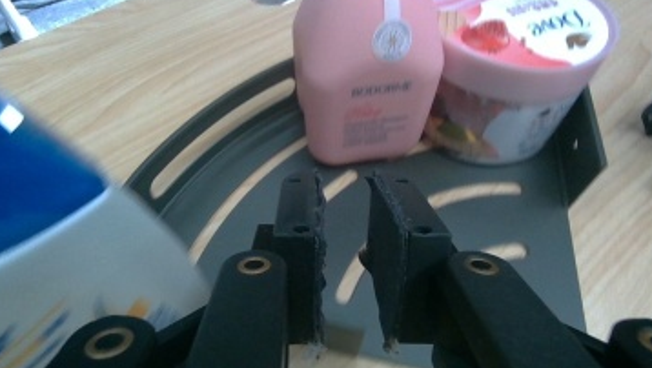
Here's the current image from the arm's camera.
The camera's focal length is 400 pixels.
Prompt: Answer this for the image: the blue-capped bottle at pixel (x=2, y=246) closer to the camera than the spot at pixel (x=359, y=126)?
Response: yes

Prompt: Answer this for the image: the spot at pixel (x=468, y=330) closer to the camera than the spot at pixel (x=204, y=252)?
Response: yes

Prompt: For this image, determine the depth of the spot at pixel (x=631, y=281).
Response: 0.200m or so.

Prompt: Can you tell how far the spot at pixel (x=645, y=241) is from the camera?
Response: 0.213m from the camera.

